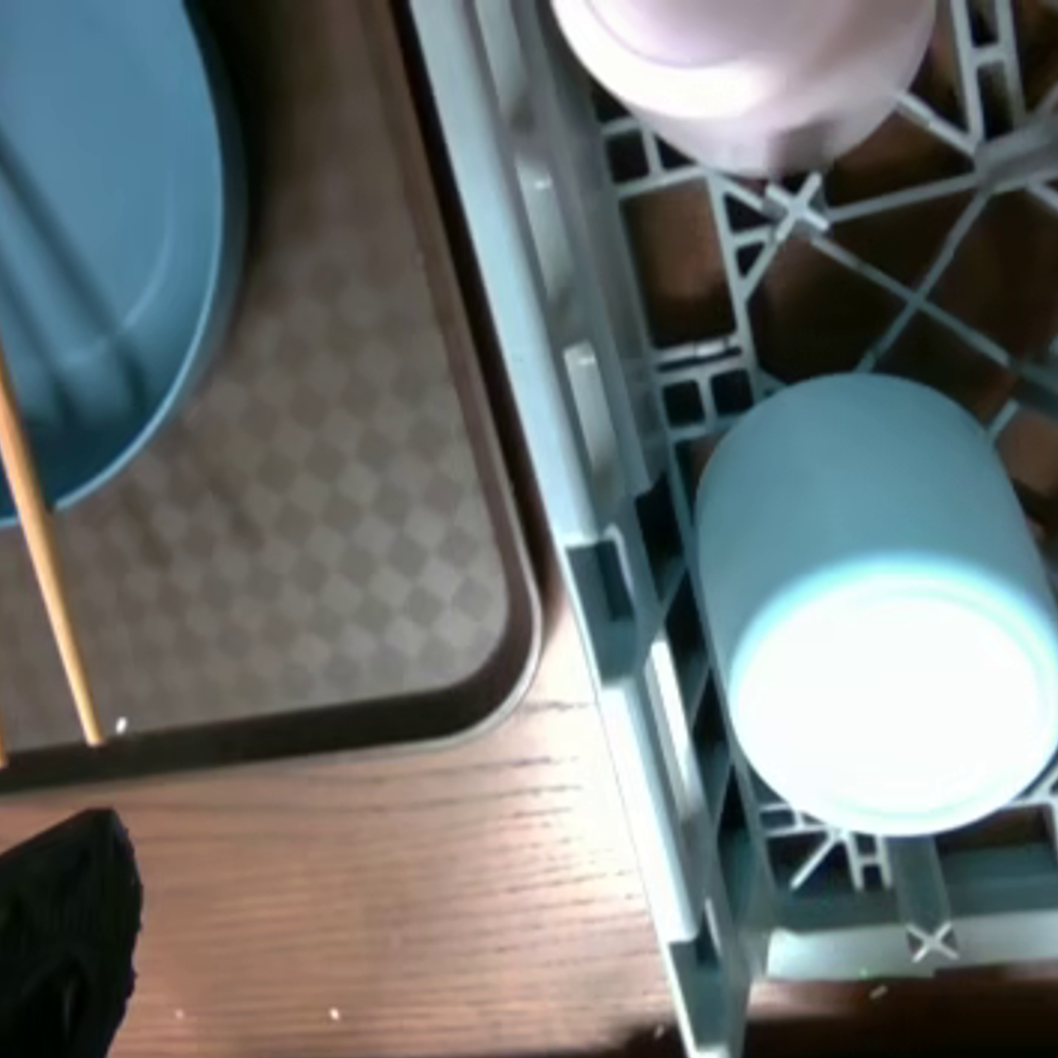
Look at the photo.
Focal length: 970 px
gripper opening for the light blue cup @ (877, 599) = 6 cm.
est. length of the light blue cup @ (877, 599) = 11 cm.
direct distance the light blue cup @ (877, 599)–the brown tray @ (300, 578) = 20 cm.
the dishwasher rack range from camera = 31 cm.
nearer the camera, the brown tray @ (300, 578) or the light blue cup @ (877, 599) = The light blue cup.
